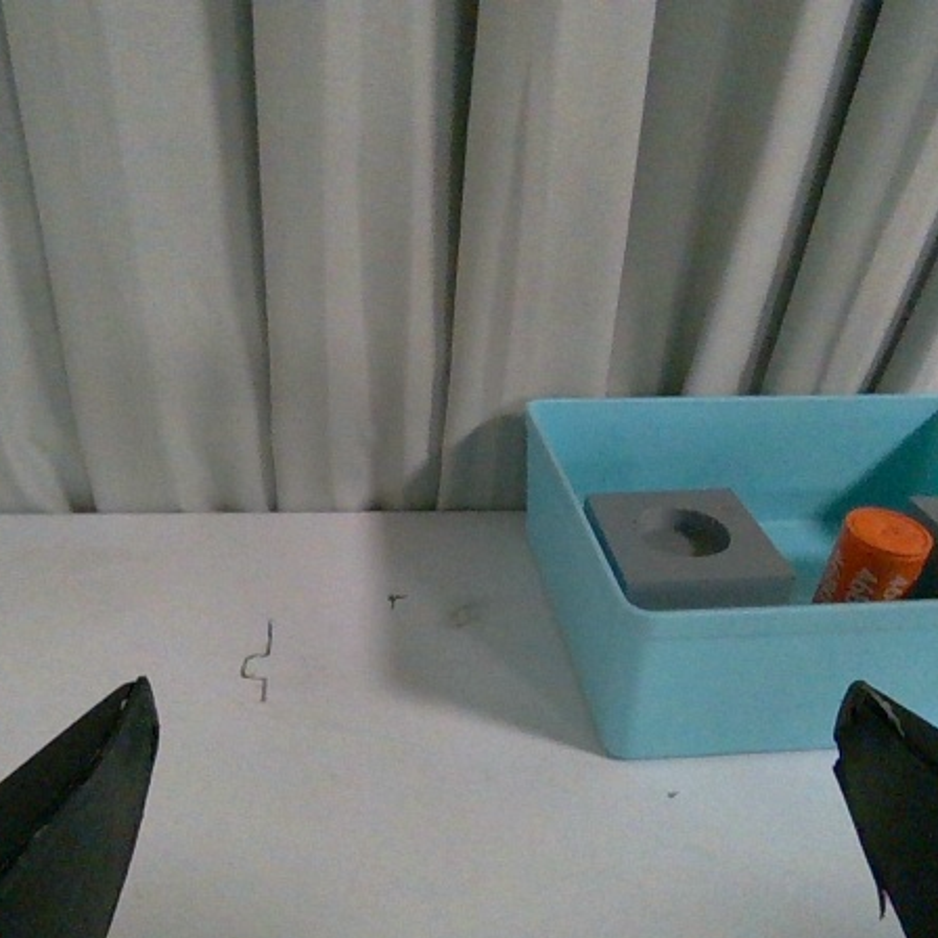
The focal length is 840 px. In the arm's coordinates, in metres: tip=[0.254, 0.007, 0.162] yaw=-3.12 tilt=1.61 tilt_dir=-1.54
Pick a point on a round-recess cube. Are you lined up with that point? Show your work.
Round-recess cube: at (689, 547)
Spot straight below the gripper: below the image
Gap right in the image ≈ 0.158 m
Gap up in the image ≈ 0.325 m
Image right, in the arm's axes = (cos(yaw), sin(yaw)) = (cos(-3.12), sin(-3.12)) = (-1.000, -0.022)
Image up, in the arm's axes = (-sin(yaw), cos(yaw)) = (0.022, -1.000)
Move = gap right * image right + gap up * image up = 0.158 * (-1.000, -0.022) + 0.325 * (0.022, -1.000) = (-0.151, -0.328) m
New position = tip + move = (0.254, 0.007) + (-0.151, -0.328) = (0.103, -0.321) m
Length of the move = sqrt((-0.151)^2 + (-0.328)^2) = 0.361 m
Lined up (within 0.02 m)? 0.361 >= 0.02, so no
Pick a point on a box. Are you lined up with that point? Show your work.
Box: at (782, 668)
Spot straight below the gripper: below the image
Gap right in the image ≈ 0.177 m
Gap up in the image ≈ 0.234 m
Image right, in the arm's axes = (cos(yaw), sin(yaw)) = (cos(-3.12), sin(-3.12)) = (-1.000, -0.022)
Image up, in the arm's axes = (-sin(yaw), cos(yaw)) = (0.022, -1.000)
Move = gap right * image right + gap up * image up = 0.177 * (-1.000, -0.022) + 0.234 * (0.022, -1.000) = (-0.172, -0.238) m
New position = tip + move = (0.254, 0.007) + (-0.172, -0.238) = (0.082, -0.231) m
Length of the move = sqrt((-0.172)^2 + (-0.238)^2) = 0.294 m
Lined up (within 0.02 m)? 0.294 >= 0.02, so no
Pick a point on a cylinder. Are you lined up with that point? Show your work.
Cylinder: at (876, 555)
Spot straight below the gripper: below the image
Gap right in the image ≈ 0.249 m
Gap up in the image ≈ 0.301 m
Image right, in the arm's axes = (cos(yaw), sin(yaw)) = (cos(-3.12), sin(-3.12)) = (-1.000, -0.022)
Image up, in the arm's axes = (-sin(yaw), cos(yaw)) = (0.022, -1.000)
Move = gap right * image right + gap up * image up = 0.249 * (-1.000, -0.022) + 0.301 * (0.022, -1.000) = (-0.242, -0.306) m
New position = tip + move = (0.254, 0.007) + (-0.242, -0.306) = (0.012, -0.299) m
Length of the move = sqrt((-0.242)^2 + (-0.306)^2) = 0.390 m
Lined up (within 0.02 m)? 0.390 >= 0.02, so no
